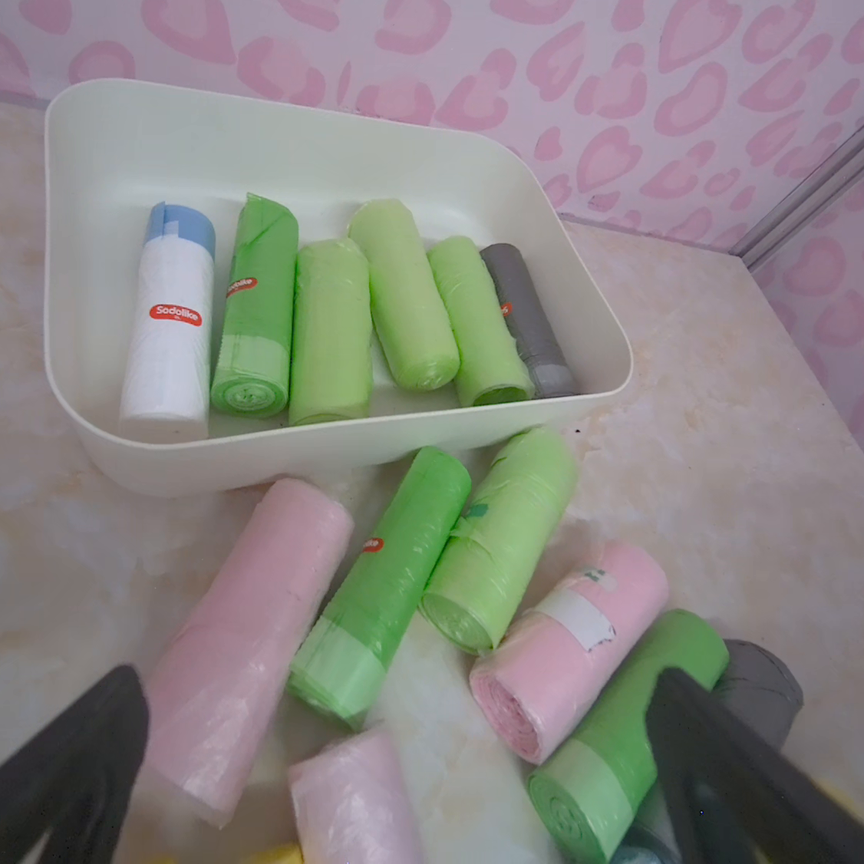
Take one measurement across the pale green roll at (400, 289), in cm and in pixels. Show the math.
True span ≈ 15.3 cm
Edges: (369, 202), (435, 388)
Span in pixels = √((435 - 369)² + (388 - 202)²) = 197 px
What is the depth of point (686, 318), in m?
0.56
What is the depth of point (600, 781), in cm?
25.1
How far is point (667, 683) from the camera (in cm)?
9.0
